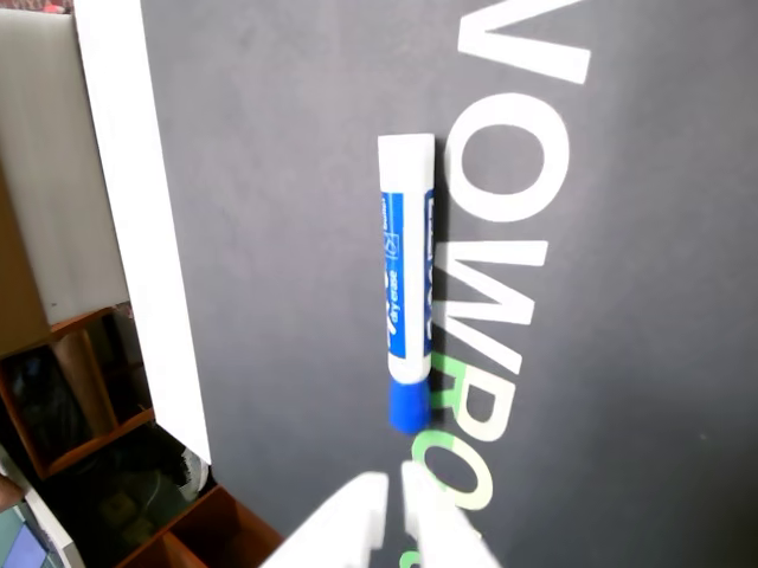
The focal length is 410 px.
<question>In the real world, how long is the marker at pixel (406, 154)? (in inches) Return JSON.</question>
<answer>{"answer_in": 4}</answer>
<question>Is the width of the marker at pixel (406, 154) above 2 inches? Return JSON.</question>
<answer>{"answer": false}</answer>
